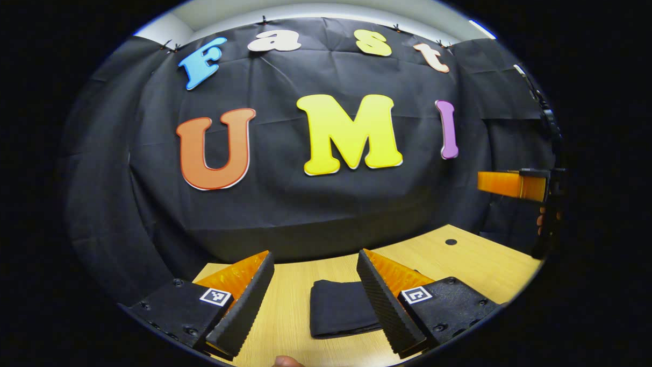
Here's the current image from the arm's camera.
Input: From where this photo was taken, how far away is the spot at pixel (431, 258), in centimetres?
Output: 43.7
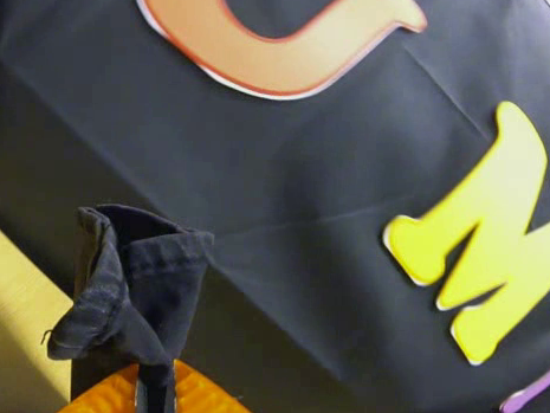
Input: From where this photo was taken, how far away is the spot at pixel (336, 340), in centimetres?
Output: 46.9
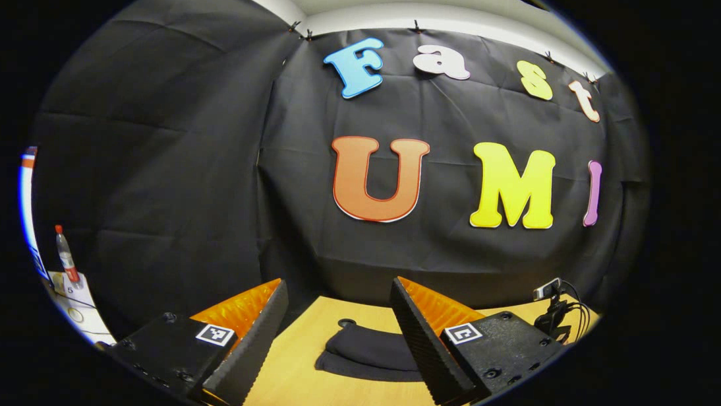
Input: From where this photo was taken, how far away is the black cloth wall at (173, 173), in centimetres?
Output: 38.0
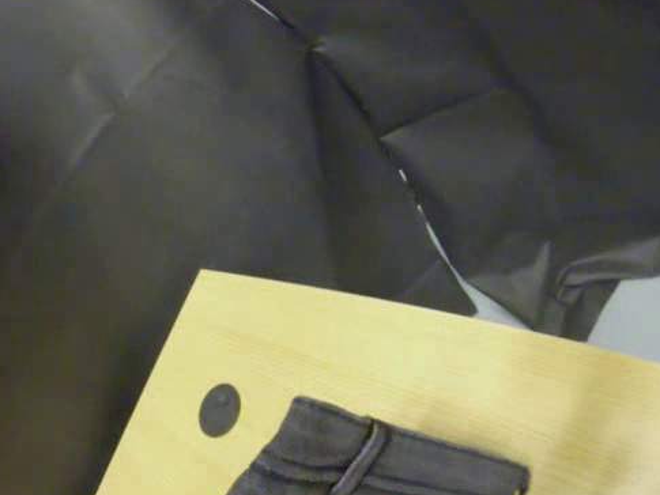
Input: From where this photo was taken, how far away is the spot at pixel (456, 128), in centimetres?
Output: 74.9
